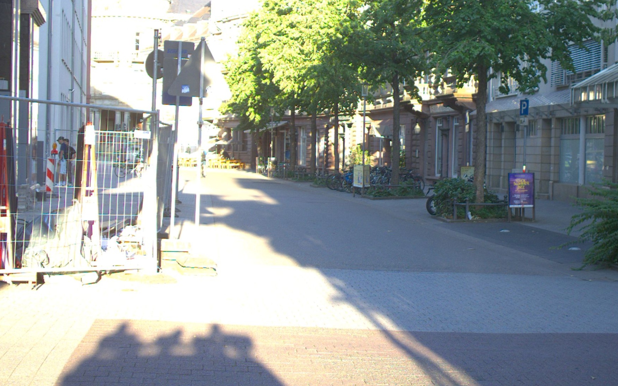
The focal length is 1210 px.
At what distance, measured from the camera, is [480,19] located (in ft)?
99.2

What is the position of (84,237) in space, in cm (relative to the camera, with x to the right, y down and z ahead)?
(-255, 51, 1379)

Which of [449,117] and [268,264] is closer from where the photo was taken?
[268,264]

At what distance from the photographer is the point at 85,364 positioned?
28.4 feet

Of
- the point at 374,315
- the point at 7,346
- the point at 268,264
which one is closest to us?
the point at 7,346

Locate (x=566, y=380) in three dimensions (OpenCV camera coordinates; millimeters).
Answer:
(1874, 1355, 8842)

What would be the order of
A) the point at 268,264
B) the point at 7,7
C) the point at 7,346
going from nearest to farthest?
the point at 7,346, the point at 268,264, the point at 7,7

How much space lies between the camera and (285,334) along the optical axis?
10.7 meters

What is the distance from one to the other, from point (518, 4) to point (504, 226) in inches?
293

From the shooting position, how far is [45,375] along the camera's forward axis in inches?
328

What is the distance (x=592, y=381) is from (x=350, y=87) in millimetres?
49406

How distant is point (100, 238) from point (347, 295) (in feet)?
10.9

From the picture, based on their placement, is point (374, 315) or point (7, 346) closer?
point (7, 346)

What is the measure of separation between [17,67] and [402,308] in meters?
16.9

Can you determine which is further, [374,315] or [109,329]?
[374,315]

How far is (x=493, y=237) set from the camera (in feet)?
86.4

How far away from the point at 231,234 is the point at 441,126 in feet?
129

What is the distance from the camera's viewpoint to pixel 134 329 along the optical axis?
34.1 ft

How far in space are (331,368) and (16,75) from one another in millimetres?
20192

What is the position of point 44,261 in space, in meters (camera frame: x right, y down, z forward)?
(-2.94, 0.76, 13.49)

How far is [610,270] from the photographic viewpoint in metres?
18.7

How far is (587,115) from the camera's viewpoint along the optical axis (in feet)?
132

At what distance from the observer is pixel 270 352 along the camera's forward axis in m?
9.58
